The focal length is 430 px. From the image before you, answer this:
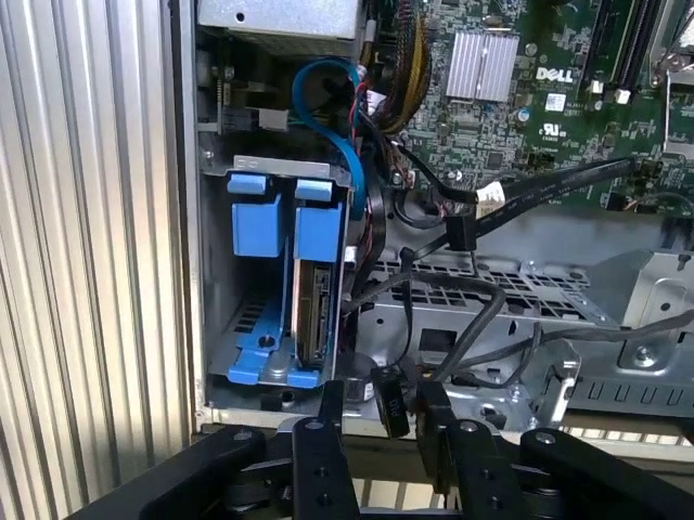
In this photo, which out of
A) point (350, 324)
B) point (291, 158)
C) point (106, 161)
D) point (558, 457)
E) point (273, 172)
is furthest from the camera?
point (106, 161)

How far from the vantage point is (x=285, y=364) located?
0.814 ft

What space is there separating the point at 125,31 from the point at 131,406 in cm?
34.3

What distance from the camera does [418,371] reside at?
27.7 cm

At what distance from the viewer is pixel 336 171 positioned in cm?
20.8

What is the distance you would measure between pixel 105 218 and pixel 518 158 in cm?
34.4

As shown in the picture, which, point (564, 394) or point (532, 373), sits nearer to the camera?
point (564, 394)

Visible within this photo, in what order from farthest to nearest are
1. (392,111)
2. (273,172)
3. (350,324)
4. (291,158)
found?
1. (350,324)
2. (392,111)
3. (291,158)
4. (273,172)

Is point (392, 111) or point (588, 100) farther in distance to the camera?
point (588, 100)

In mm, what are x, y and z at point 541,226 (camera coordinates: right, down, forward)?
(161, -31, 354)

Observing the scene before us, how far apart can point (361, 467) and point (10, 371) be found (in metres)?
0.392

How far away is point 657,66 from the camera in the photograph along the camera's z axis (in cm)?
29.6

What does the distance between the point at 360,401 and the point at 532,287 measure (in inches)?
6.79

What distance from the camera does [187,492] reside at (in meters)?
0.087

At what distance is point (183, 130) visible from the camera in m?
0.179

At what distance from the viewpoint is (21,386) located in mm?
429

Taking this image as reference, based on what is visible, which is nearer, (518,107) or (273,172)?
(273,172)

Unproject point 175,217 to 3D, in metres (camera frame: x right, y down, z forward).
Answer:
(-0.148, -0.041, 0.367)

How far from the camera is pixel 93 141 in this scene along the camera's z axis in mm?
345

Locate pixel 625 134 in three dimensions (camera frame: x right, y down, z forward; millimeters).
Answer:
(207, -97, 316)

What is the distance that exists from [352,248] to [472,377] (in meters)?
0.115

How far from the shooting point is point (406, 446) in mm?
234

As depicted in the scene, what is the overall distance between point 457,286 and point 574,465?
0.228 metres
